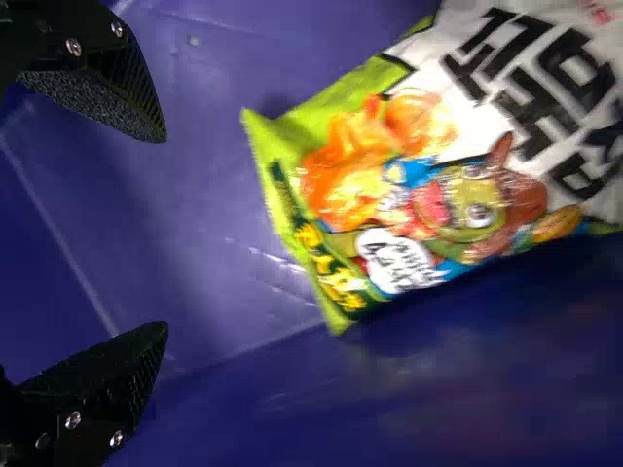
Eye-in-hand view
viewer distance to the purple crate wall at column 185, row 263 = 36.5 cm
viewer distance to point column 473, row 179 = 21.7 cm
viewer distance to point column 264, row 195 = 31.8 cm
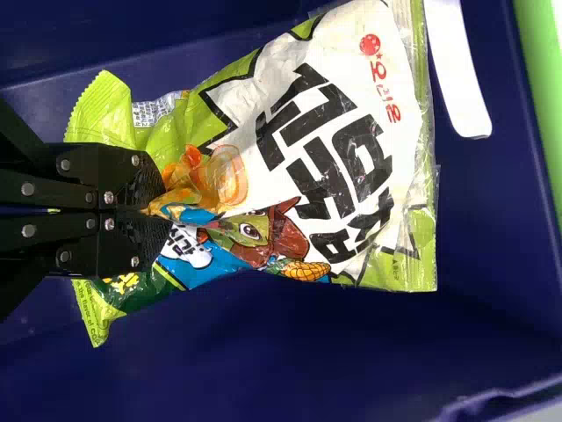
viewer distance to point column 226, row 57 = 24.4 cm
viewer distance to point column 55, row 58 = 22.4 cm
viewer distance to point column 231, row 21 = 23.3 cm
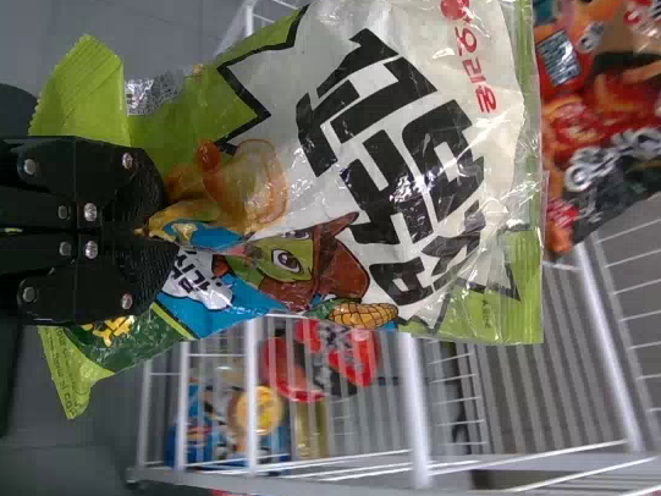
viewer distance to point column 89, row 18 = 137.4 cm
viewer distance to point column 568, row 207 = 42.9 cm
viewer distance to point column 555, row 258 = 46.0 cm
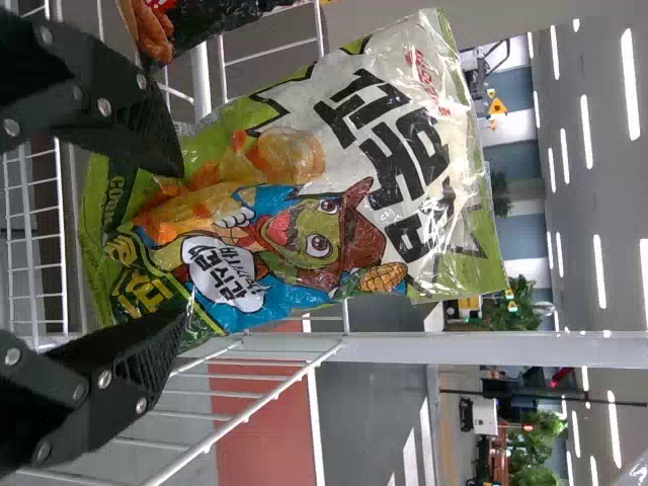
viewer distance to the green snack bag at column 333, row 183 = 19.6 cm
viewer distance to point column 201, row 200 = 18.9 cm
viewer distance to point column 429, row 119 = 22.2 cm
